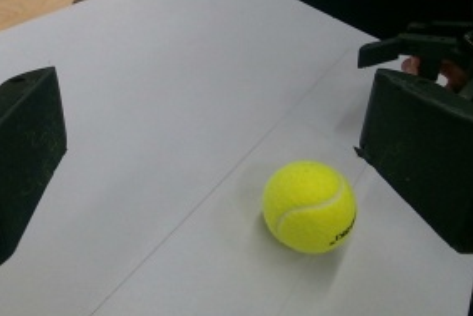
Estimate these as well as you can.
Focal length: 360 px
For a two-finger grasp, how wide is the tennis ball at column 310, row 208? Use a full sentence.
The estimated width of the tennis ball at column 310, row 208 is 6.4 centimetres.
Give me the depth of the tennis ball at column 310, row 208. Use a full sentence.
The tennis ball at column 310, row 208 is at a depth of 24.3 centimetres.
